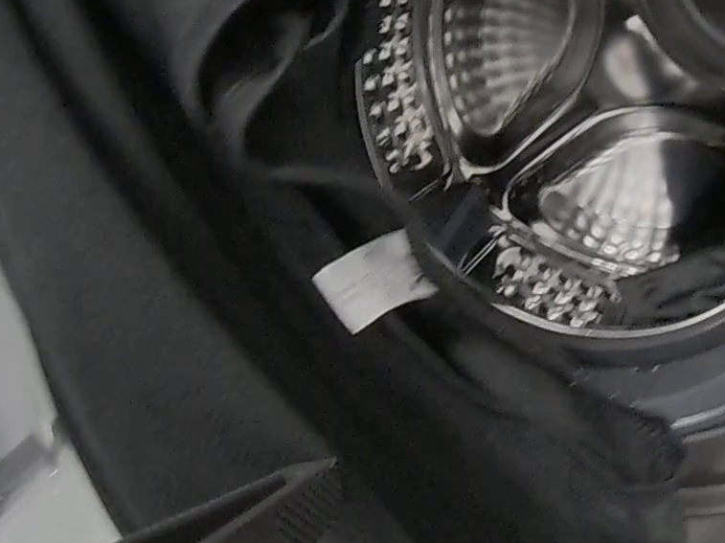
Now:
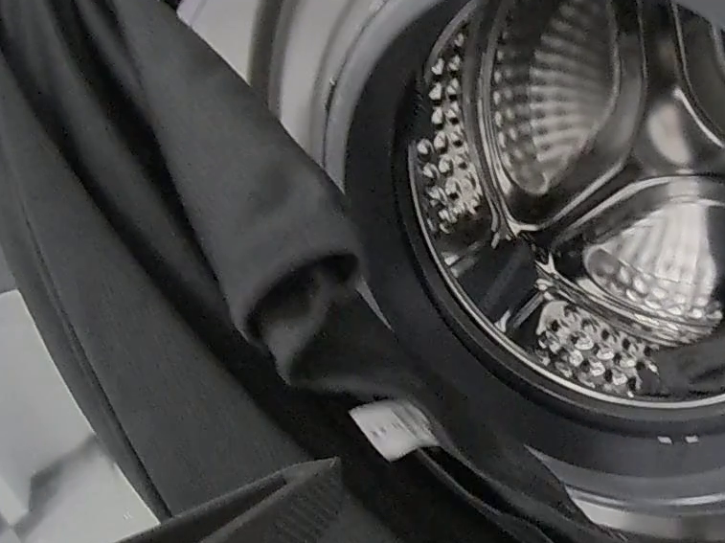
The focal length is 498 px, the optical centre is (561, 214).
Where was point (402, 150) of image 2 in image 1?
[348, 66]
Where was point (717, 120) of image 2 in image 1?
[677, 50]
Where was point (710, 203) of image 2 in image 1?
[669, 136]
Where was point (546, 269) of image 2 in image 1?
[500, 214]
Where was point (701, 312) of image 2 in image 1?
[659, 256]
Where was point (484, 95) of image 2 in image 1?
[435, 31]
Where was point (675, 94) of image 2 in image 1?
[633, 25]
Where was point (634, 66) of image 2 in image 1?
[591, 5]
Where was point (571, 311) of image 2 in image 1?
[527, 256]
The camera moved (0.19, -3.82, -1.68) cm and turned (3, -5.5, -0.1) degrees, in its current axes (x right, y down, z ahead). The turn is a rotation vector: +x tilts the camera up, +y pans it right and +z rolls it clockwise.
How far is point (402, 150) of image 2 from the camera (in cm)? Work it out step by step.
Match in image 1: (348, 66)
Lens distortion: too large to triangulate
Depth ≈ 33.5 cm
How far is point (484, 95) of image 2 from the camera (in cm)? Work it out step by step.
Match in image 1: (435, 31)
Lens distortion: too large to triangulate
Depth ≈ 57.6 cm
